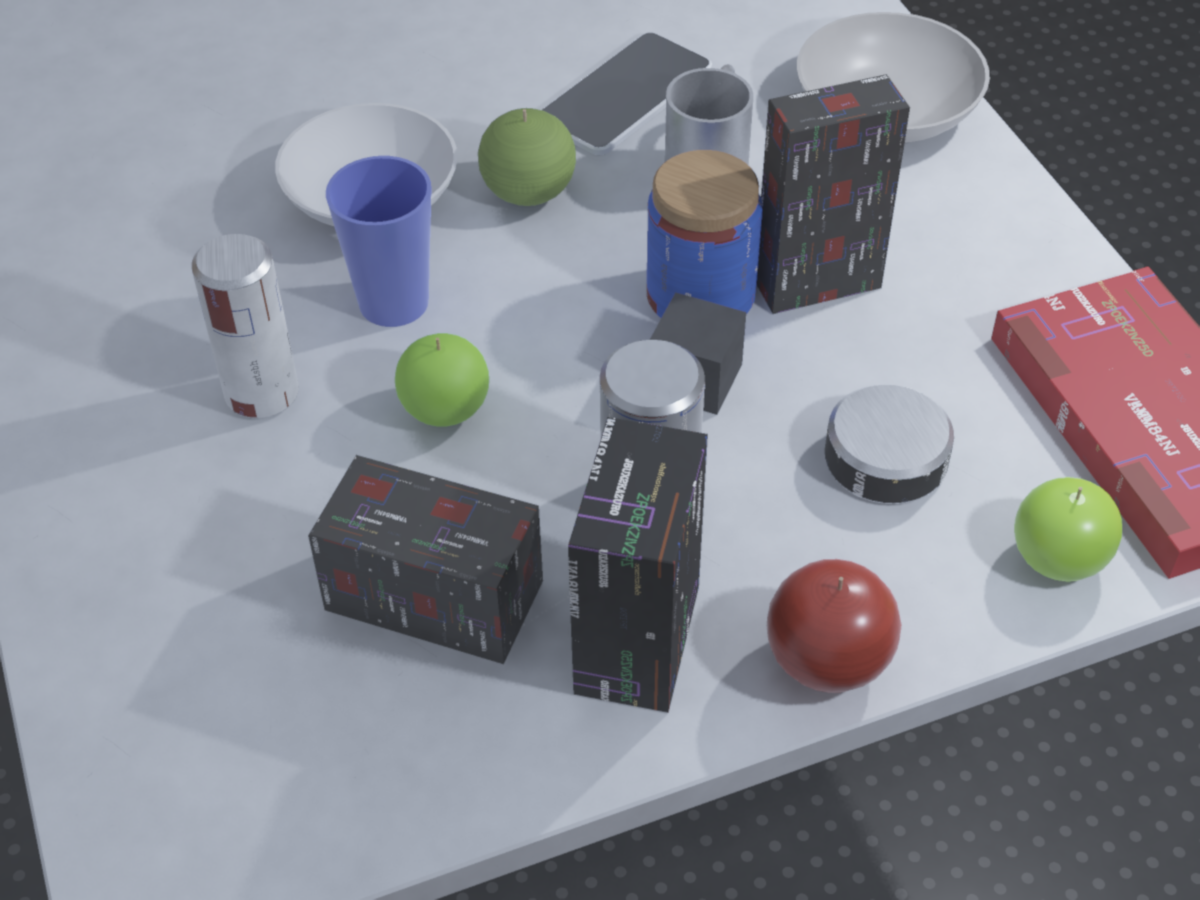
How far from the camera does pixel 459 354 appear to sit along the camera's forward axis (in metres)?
1.187

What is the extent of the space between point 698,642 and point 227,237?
0.411m

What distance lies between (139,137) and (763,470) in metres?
0.613

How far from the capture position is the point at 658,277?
1255 millimetres

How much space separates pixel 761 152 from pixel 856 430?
1.110ft

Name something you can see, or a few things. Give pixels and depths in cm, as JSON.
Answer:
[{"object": "block", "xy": [707, 342], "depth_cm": 120.0}, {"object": "box", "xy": [428, 558], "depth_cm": 104.6}]

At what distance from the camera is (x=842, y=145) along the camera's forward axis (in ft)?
3.891

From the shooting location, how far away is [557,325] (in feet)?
4.223

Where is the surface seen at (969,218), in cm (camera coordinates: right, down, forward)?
(29.0, -18.2, 136.0)

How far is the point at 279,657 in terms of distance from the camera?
109.6 centimetres

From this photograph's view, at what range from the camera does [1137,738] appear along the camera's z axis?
180.2cm

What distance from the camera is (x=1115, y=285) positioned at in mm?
1266

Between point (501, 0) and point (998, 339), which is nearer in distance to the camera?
point (998, 339)

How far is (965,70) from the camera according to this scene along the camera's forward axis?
144.2cm

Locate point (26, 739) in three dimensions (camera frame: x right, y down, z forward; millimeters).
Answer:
(-350, 177, 1058)

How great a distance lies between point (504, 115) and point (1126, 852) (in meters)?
0.962

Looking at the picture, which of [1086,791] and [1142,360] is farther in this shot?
[1086,791]

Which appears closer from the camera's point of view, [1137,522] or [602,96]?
[1137,522]
